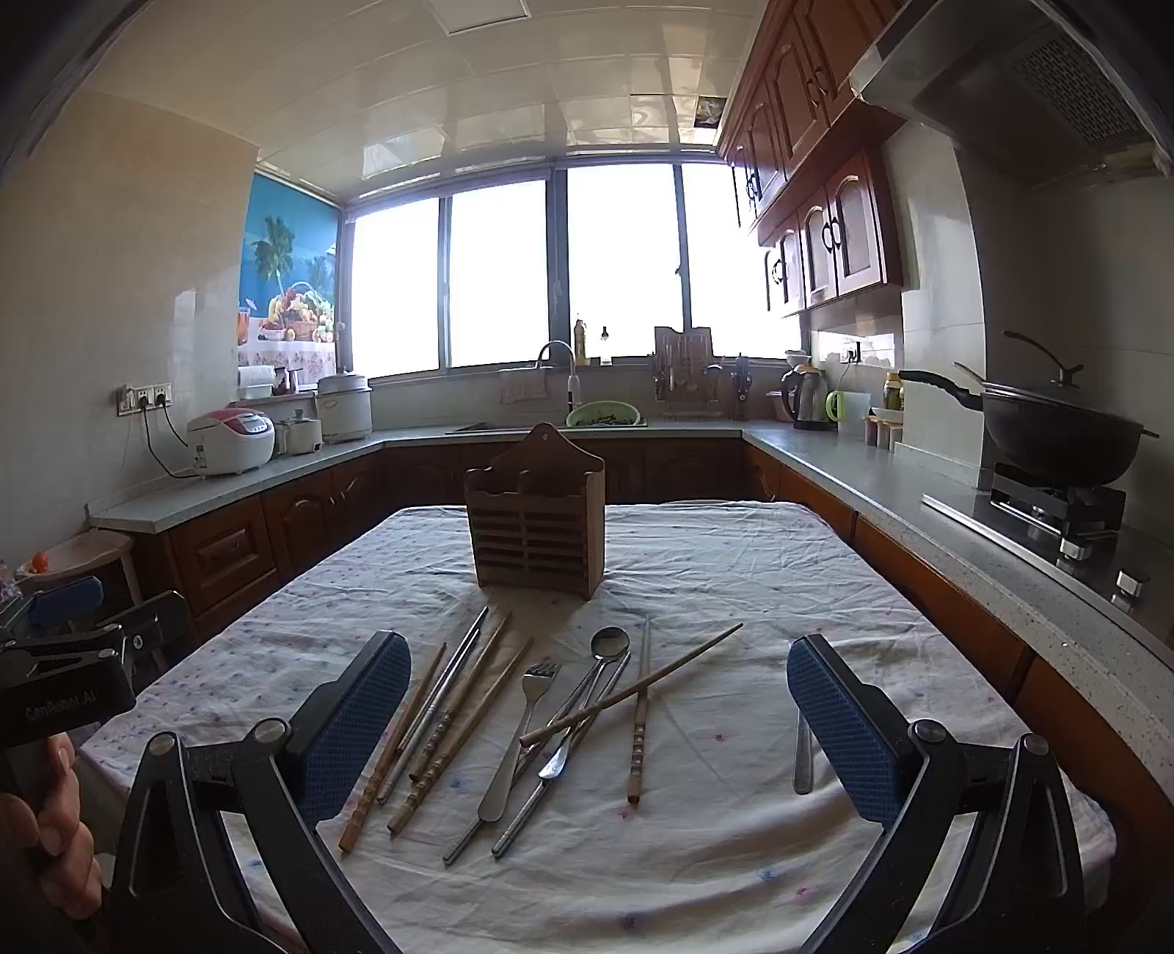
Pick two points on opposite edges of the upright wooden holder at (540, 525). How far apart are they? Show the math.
Real span ≈ 19.8 cm
Edges: (534, 426), (534, 592)
Span in the image = 592 - 426 = 166 px
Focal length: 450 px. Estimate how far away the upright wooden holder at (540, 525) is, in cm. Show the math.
Depth = focal length · real span / span in the image = 450 · 19.8 / 166 = 53.7 cm
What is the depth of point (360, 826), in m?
0.191
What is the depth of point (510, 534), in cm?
50.6
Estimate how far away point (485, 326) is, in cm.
234.5
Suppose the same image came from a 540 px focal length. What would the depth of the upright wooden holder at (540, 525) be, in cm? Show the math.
Depth = focal length · real span / span in the image = 540 · 19.8 / 166 = 64.4 cm
